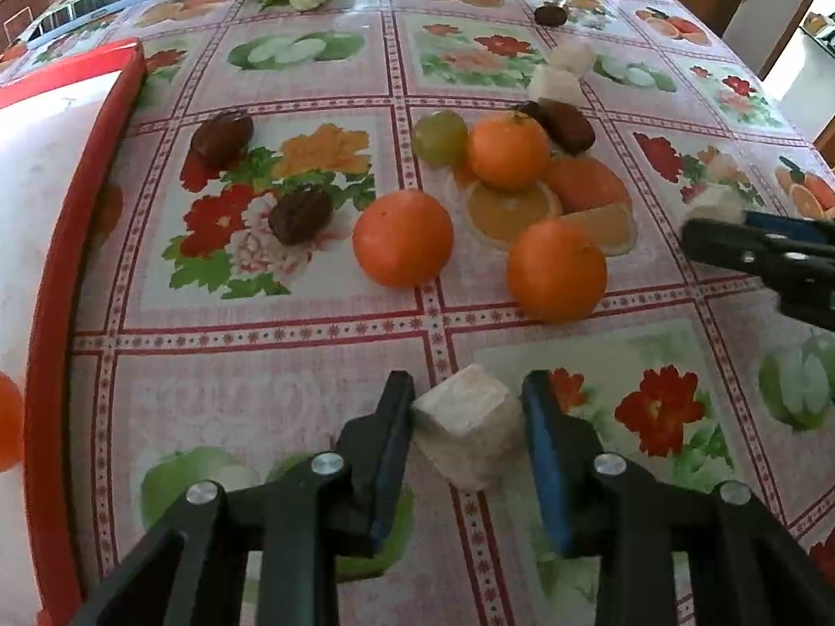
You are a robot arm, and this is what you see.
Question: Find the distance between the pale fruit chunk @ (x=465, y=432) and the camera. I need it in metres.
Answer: ~0.097 metres.

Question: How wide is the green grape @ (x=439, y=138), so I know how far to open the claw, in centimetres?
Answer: ~2.4 centimetres.

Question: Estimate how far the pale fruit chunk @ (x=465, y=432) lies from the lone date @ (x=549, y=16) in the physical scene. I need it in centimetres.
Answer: ~32.1 centimetres.

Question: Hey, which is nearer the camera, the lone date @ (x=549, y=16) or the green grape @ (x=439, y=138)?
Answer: The green grape.

